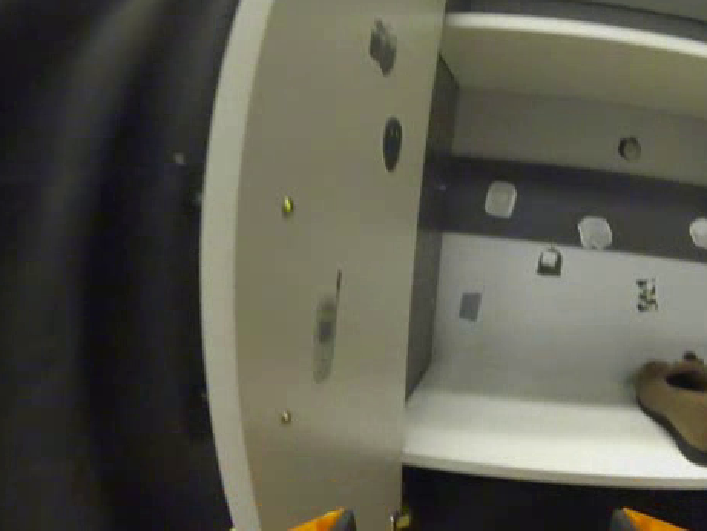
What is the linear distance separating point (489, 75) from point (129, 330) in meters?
0.725

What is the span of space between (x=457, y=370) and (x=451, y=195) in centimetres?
28.6

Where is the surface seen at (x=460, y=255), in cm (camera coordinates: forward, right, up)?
(66.9, 14.8, 1.7)

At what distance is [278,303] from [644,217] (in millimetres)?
581

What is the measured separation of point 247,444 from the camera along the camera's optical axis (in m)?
0.194

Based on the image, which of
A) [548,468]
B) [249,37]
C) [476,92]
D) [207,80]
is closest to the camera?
[249,37]

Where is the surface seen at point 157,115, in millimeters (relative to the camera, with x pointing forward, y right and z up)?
(808, -370, 306)

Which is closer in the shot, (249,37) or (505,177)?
(249,37)

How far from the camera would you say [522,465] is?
1.479 ft

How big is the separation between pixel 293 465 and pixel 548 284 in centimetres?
51.8

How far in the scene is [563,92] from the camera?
574 mm

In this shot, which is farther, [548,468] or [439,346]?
[439,346]

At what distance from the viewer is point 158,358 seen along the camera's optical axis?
85.6 cm

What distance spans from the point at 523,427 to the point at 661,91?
1.645 feet

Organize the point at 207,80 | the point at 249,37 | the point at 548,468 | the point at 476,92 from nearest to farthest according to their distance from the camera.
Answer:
the point at 249,37, the point at 548,468, the point at 476,92, the point at 207,80

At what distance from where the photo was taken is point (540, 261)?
0.643 meters

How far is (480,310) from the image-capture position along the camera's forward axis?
0.672m

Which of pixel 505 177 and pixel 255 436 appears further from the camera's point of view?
pixel 505 177

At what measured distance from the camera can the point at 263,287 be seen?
202 mm

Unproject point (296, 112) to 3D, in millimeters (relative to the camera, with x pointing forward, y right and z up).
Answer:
(205, -28, 75)

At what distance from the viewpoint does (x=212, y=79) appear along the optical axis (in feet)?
2.947

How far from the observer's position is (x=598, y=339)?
0.630 metres

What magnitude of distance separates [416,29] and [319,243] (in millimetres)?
213
